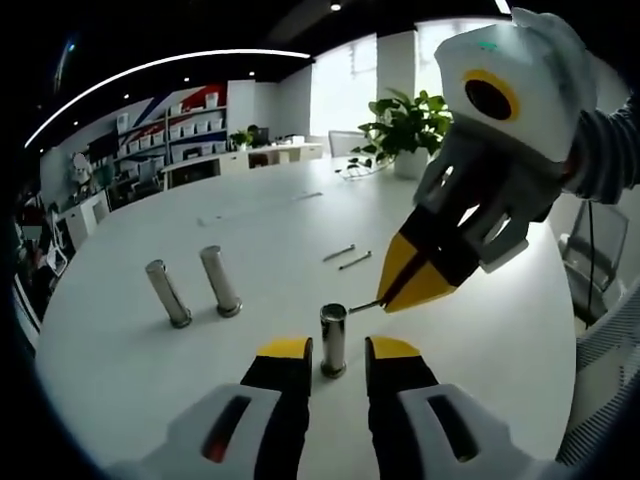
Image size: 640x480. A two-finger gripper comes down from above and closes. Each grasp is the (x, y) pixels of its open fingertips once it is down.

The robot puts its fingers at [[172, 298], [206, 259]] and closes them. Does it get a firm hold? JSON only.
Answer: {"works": false, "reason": "misses"}

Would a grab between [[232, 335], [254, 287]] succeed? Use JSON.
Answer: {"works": false, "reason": "misses"}

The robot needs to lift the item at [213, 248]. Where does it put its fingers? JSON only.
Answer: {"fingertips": [[198, 287], [240, 272]]}

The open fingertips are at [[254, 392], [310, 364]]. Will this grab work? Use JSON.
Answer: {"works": false, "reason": "misses"}

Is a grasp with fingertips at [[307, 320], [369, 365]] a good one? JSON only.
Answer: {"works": true}

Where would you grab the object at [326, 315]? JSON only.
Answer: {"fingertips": [[316, 327], [354, 361]]}

